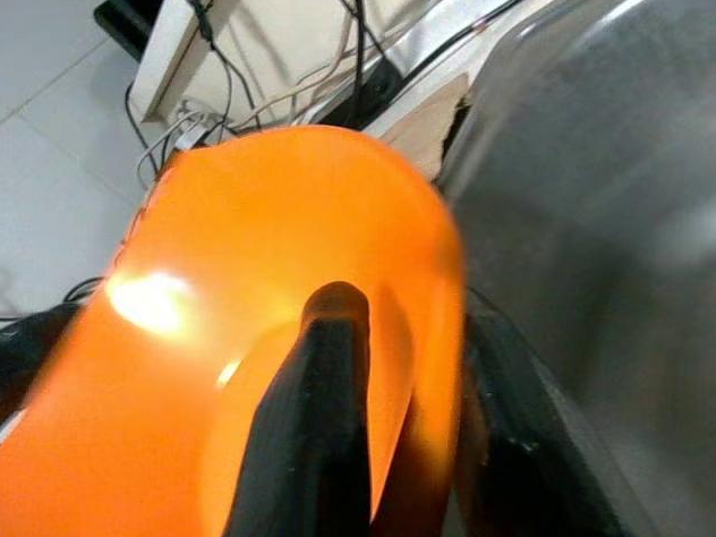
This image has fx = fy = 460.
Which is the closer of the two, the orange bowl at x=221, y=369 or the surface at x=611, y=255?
The orange bowl at x=221, y=369 is closer.
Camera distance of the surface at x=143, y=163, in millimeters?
765 millimeters, roughly.
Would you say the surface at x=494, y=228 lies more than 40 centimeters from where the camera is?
No.
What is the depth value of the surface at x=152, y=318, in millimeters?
About 199 millimeters from the camera.
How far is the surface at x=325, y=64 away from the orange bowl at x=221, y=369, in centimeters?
Close to 42 centimeters.
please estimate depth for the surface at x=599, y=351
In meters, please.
0.27 meters from the camera.
